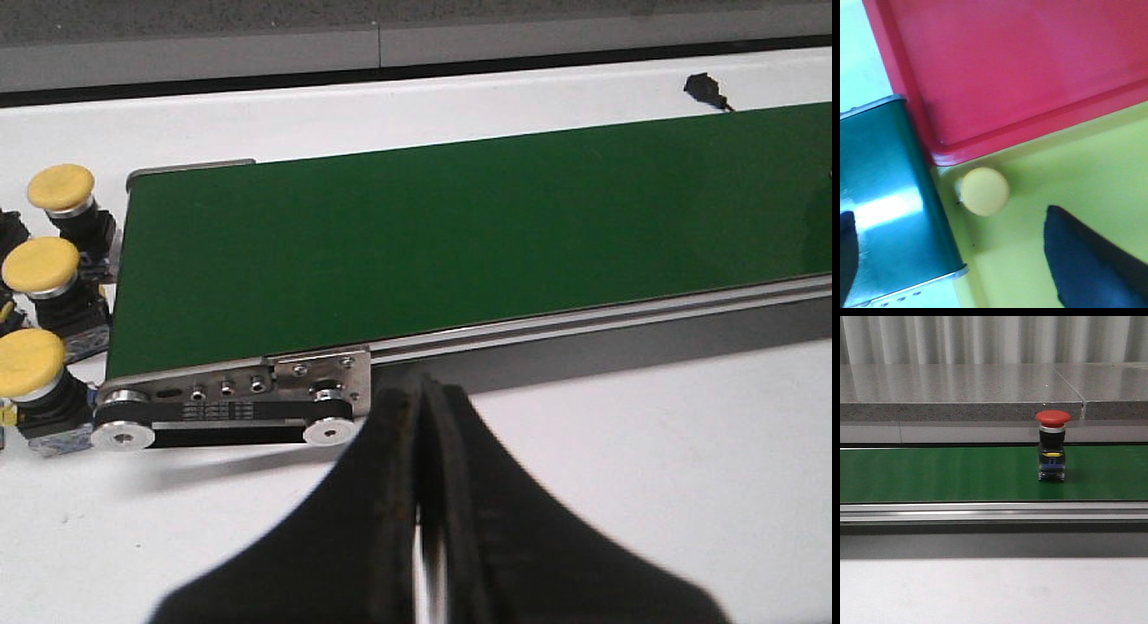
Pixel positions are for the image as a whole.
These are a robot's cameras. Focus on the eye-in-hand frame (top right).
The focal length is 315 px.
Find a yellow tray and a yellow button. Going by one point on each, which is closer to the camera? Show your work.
Yellow tray: pixel (1086, 173), depth: about 31.0 cm
Yellow button: pixel (982, 191), depth: about 24.2 cm
Comparison: 24.2 < 31.0
Closer: yellow button
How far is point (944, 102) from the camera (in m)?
0.33
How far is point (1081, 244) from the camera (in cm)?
8.6
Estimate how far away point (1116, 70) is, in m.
0.32
